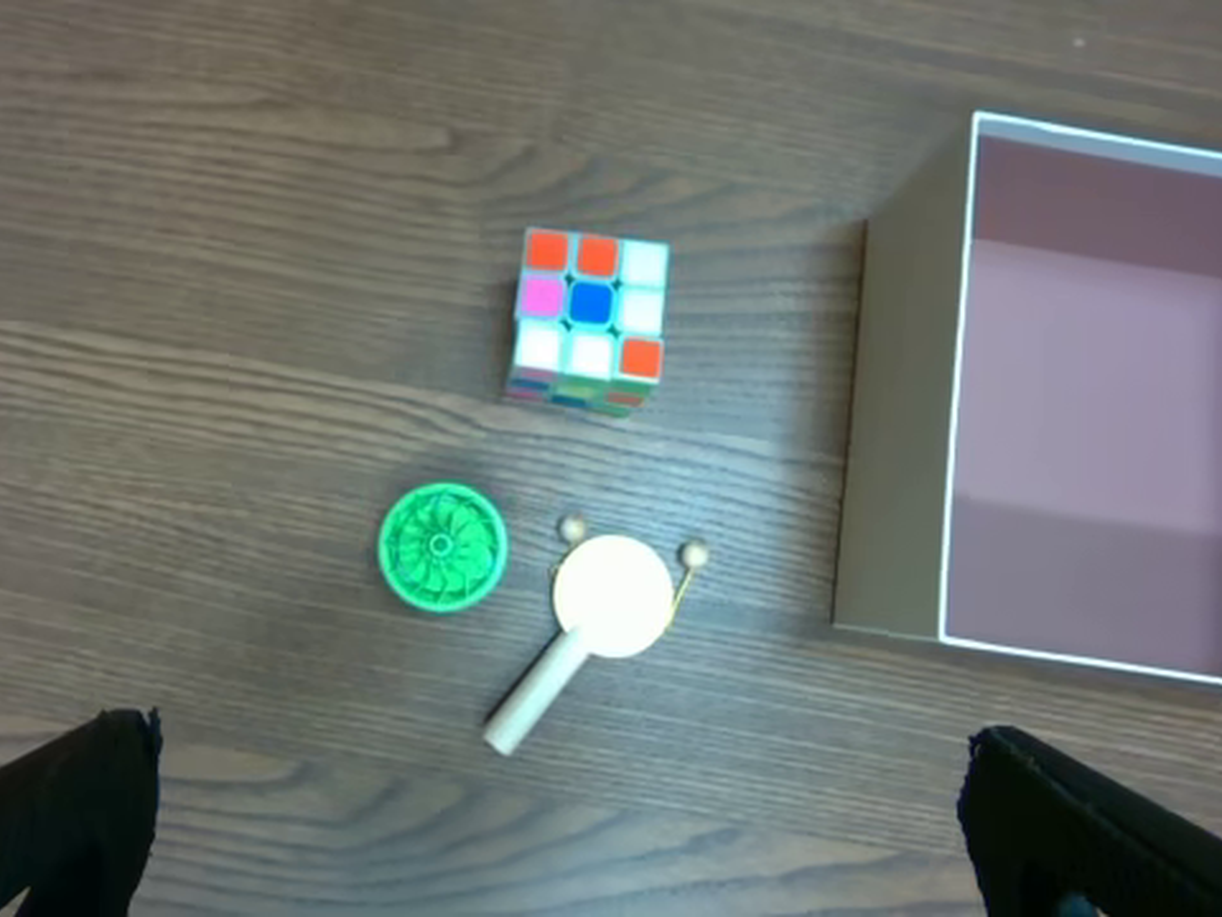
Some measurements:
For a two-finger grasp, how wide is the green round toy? around 0.051 m
